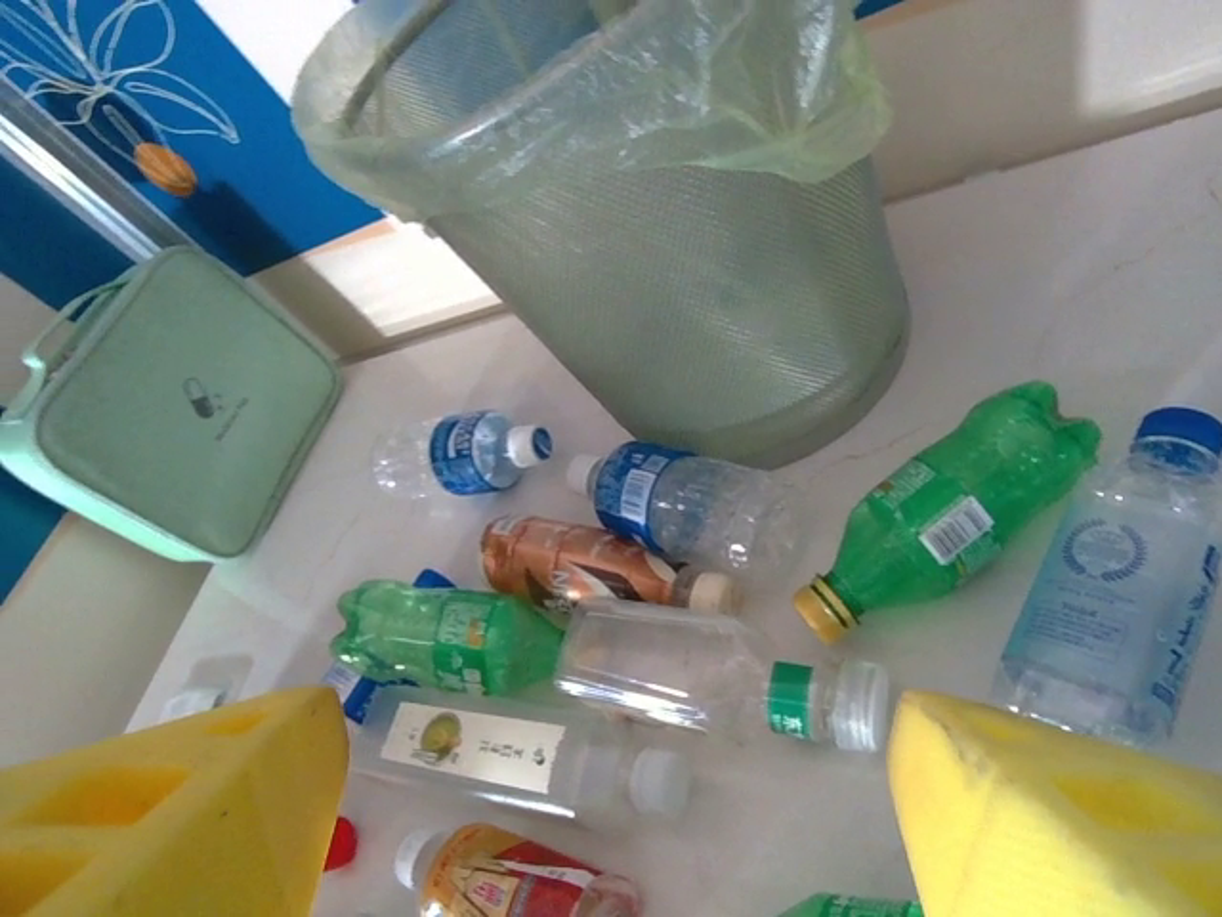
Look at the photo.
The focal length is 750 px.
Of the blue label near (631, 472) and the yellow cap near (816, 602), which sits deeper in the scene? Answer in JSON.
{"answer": "blue label"}

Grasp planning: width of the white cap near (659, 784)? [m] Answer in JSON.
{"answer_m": 0.03}

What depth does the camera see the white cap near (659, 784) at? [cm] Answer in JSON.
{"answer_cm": 36}

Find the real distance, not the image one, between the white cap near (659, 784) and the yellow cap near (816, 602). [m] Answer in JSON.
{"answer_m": 0.11}

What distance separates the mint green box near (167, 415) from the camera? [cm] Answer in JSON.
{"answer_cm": 68}

